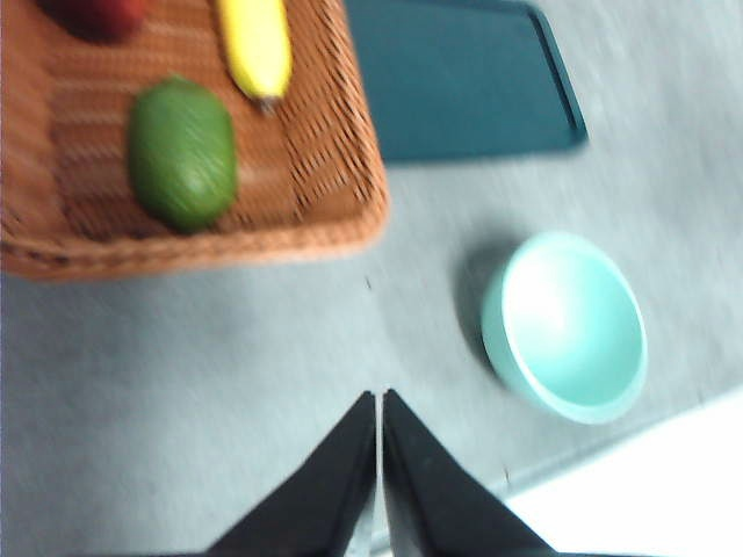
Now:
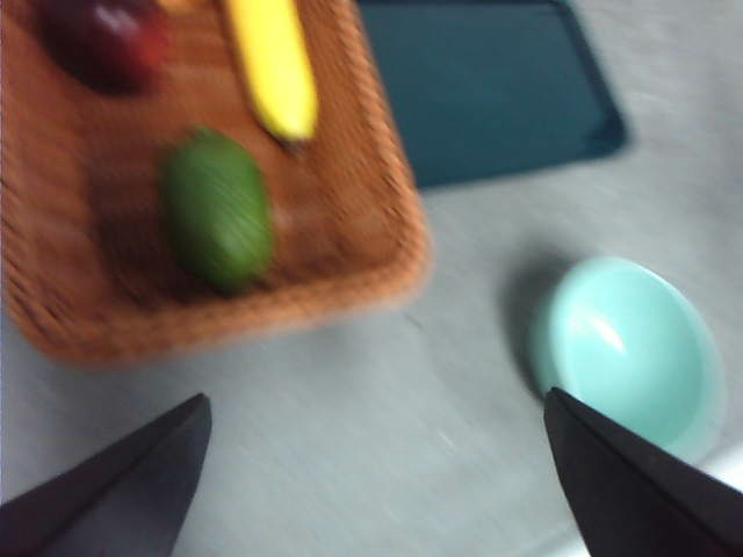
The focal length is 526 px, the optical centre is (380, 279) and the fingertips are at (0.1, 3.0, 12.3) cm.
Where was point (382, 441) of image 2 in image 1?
[328, 389]
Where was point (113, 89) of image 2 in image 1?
[91, 37]
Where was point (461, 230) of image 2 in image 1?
[422, 206]
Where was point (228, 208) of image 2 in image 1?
[197, 150]
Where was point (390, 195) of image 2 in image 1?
[354, 153]
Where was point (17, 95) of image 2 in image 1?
out of view
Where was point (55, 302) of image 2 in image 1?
[8, 215]
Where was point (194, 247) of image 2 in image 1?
[157, 183]
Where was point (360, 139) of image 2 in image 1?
[329, 101]
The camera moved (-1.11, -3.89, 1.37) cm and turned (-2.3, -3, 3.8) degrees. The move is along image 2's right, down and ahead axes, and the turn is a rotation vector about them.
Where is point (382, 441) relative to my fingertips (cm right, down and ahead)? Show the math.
In image 1: (328, 389)
Lens distortion: small
With the camera's turn undone = (328, 389) rotated by (2.3, 3, -3.8) degrees = (363, 369)
Parallax in y = 369 - 441 = -72 px
Pixels from centre = 369 - 279 = 90 px
Depth = (focal length · move down - pixels from centre · move ahead) / parallax = (526 · (-3.89) - 90 · 1.37) / (-72) = (-2046.14 - 123.3) / (-72) = -2169.44 / (-72) = 30.1 cm
Right of the camera = (x - centre x) · depth / focal length = (382 - 380) · 30.1 / 526 = 0.1 cm
Down from the camera = (y - centre y) · depth / focal length = (441 - 279) · 30.1 / 526 = 9.3 cm
From the fingertips = (right, down, depth) - fingertips = (0.1, 9.3, 30.1) - (0.1, 3.0, 12.3) = (0.0, 6.3, 17.8) cm
Between the fingers? no
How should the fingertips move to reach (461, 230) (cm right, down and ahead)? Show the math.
In image 1: (422, 206)
Lens distortion: small
With the camera's turn undone = (422, 206) rotated by (2.3, 3, -3.8) degrees = (445, 180)
Parallax in y = 180 - 230 = -50 px
Pixels from centre = 180 - 279 = -99 px
Depth = (focal length · move down - pixels from centre · move ahead) / parallax = (526 · (-3.89) - (-99) · 1.37) / (-50) = (-2046.14 - (-135.63)) / (-50) = -1910.51 / (-50) = 38.2 cm
Right of the camera = (x - centre x) · depth / focal length = (461 - 380) · 38.2 / 526 = 5.9 cm
Down from the camera = (y - centre y) · depth / focal length = (230 - 279) · 38.2 / 526 = -3.6 cm
From the fingertips = (right, down, depth) - fingertips = (5.9, -3.6, 38.2) - (0.1, 3.0, 12.3) = (5.8, -6.6, 25.9) cm
Between the fingers? no
